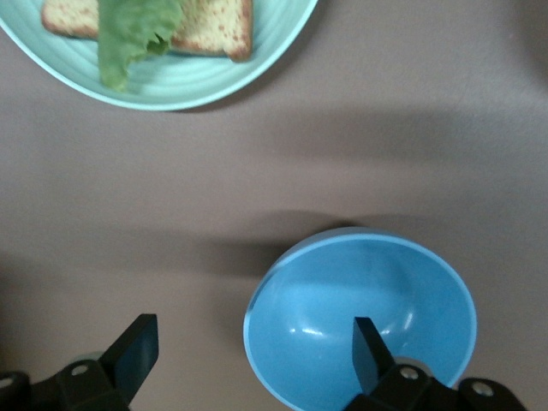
| camera range to the blue bowl at 334,287 | 239 mm. |
| camera range to the plate at 172,77 | 199 mm. |
| camera range to point 456,261 | 235 mm. |
| camera range to point 255,181 | 226 mm. |
| camera range to point 122,366 | 118 mm. |
| camera range to point 138,350 | 130 mm. |
| farther from camera (point 505,267 vs point 35,370) | Point 35,370. |
| camera depth of point 104,390 | 90 mm. |
